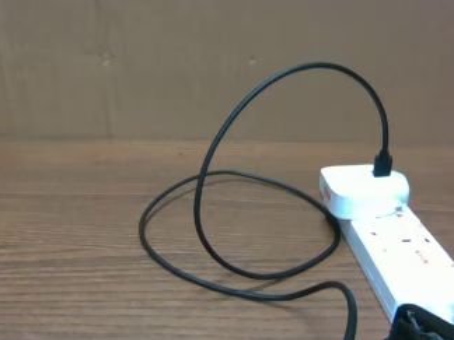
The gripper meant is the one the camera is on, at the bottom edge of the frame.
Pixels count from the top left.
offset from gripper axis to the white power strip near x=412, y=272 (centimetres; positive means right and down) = +17.9, +14.5
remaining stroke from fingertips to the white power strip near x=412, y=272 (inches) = 7.9
